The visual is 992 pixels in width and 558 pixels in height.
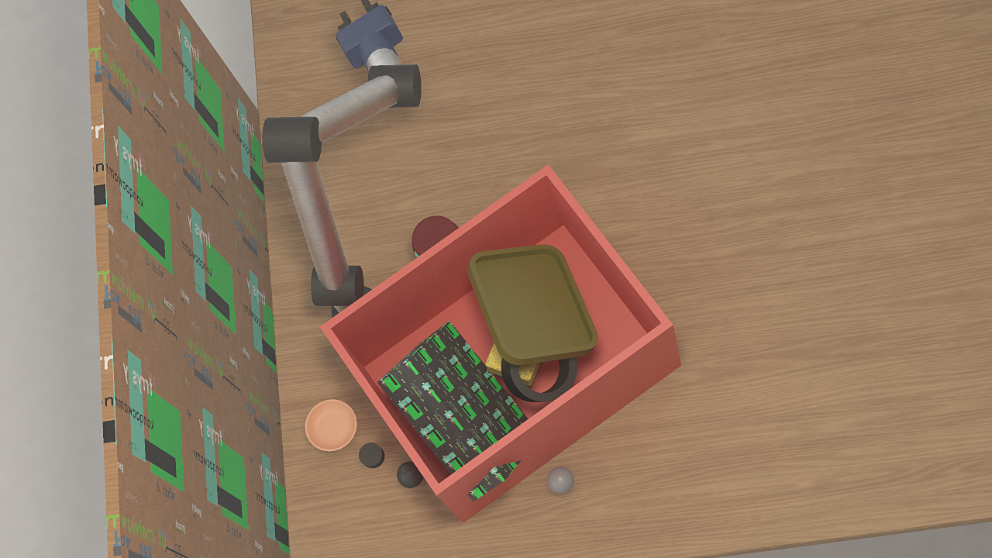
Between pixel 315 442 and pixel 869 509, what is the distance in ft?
2.71

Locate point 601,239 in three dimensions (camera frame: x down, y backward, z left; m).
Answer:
(-0.055, -2.514, -0.148)

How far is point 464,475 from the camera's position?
2.44 metres

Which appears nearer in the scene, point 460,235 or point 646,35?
point 460,235

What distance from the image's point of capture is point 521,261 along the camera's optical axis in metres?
2.60

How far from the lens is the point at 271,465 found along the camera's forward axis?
350.3 centimetres

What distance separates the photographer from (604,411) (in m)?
2.62

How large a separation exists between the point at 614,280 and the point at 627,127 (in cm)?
29.1

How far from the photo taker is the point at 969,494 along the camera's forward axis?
2549mm

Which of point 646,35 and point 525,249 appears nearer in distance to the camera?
point 525,249

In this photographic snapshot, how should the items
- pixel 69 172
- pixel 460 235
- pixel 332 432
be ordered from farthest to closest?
1. pixel 69 172
2. pixel 332 432
3. pixel 460 235

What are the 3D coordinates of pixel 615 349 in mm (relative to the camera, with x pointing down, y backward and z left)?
(105, -2688, -180)

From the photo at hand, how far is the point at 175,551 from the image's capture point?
2821 mm

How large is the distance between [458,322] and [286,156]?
0.49m

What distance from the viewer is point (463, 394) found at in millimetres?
2542

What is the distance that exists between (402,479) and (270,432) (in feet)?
3.08

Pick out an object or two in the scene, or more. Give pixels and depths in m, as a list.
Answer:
- tray (532,304): 2.562 m
- box (453,403): 2.512 m

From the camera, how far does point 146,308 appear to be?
9.385 feet
